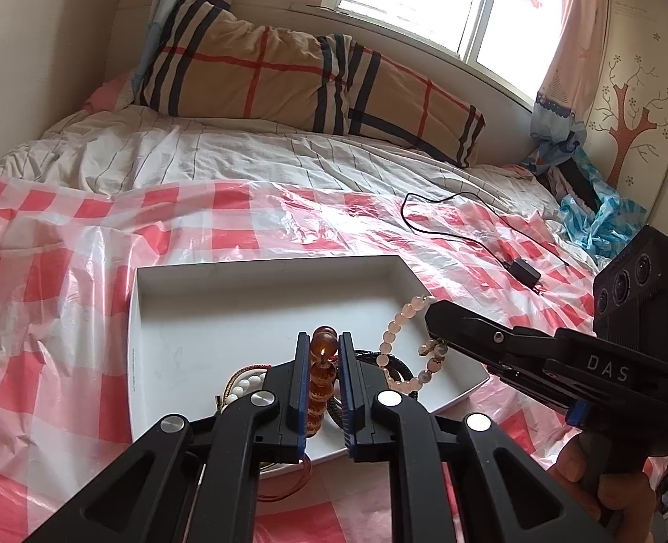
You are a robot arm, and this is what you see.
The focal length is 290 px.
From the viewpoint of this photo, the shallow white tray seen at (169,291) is 9.4 in away.
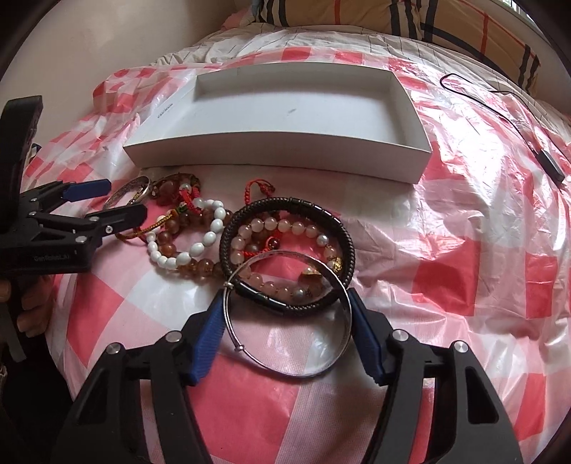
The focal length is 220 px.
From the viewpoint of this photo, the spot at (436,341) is 3.5 in away.
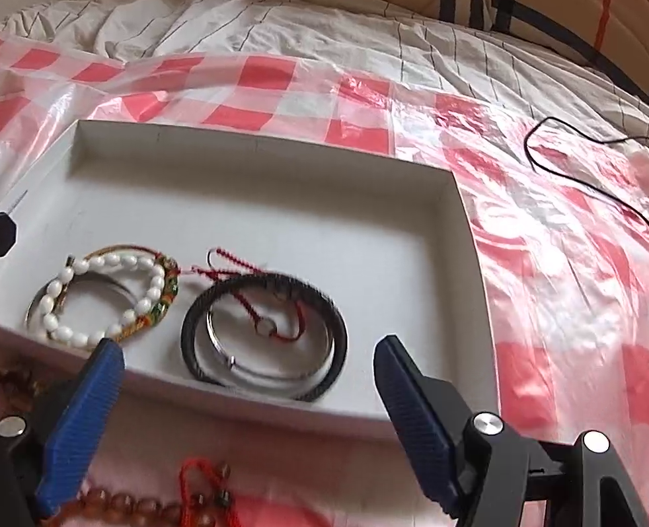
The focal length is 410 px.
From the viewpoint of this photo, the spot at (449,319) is 9.2 in away.
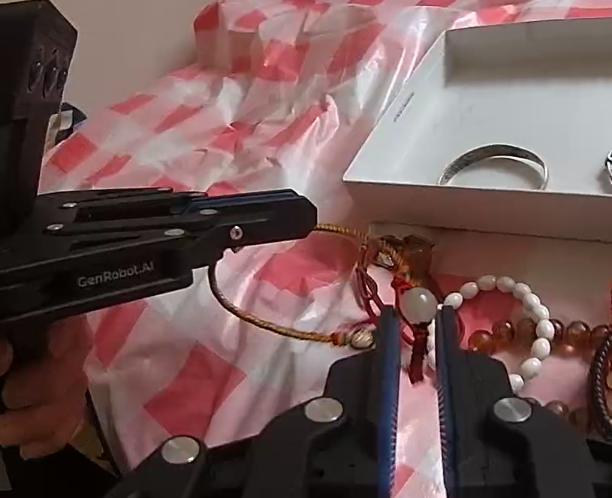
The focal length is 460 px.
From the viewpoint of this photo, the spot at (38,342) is 6.5 in away.
